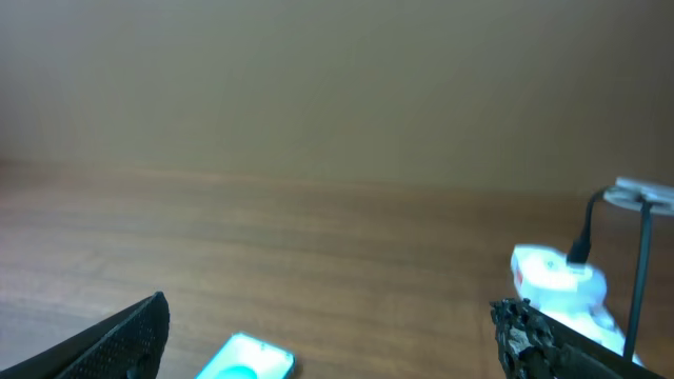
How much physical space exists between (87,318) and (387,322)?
12.01 inches

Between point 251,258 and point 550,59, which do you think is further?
point 550,59

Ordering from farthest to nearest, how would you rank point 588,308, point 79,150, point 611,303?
1. point 79,150
2. point 611,303
3. point 588,308

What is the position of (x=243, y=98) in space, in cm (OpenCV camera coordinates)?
(-16.5, -16.7, 62.9)

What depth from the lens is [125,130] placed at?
0.71 metres

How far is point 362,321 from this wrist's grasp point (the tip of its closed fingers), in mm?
261

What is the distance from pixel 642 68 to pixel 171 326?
0.69 m

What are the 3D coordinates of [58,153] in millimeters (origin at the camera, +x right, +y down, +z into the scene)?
(-636, -82, 781)

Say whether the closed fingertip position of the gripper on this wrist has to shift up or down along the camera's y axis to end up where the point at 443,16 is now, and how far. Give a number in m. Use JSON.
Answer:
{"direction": "up", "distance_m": 0.293}

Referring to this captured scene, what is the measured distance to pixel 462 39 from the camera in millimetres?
515

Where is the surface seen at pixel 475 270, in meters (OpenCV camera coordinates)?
(0.170, 0.097, 0.407)

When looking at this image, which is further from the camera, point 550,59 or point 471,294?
point 550,59

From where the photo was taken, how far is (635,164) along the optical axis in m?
0.54

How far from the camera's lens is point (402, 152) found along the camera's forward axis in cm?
61.0

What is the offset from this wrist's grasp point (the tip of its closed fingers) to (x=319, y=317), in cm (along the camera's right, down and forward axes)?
(-1.4, 9.5, 24.8)

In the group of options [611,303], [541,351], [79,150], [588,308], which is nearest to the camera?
[541,351]

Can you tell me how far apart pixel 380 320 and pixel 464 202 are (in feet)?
1.00

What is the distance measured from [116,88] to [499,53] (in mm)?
706

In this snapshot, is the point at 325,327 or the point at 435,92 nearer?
the point at 325,327

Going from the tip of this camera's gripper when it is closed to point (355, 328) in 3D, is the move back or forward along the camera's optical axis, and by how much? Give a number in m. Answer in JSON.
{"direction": "forward", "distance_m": 0.232}

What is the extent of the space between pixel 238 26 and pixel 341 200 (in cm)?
34.4

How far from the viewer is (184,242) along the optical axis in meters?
0.47

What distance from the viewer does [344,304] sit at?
35.8 cm

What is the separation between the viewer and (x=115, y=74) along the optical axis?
0.66 meters

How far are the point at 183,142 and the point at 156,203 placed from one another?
0.16 meters

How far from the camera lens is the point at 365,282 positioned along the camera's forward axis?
38.9 centimetres

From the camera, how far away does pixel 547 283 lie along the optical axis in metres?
0.30
